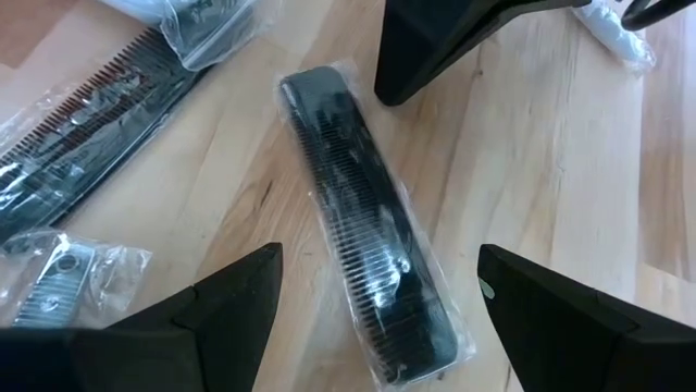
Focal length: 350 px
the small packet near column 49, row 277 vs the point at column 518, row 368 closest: point at column 518, row 368
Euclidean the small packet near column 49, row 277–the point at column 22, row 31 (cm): 9
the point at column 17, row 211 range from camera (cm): 11
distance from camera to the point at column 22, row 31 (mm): 129
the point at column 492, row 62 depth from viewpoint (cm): 18
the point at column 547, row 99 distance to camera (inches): 7
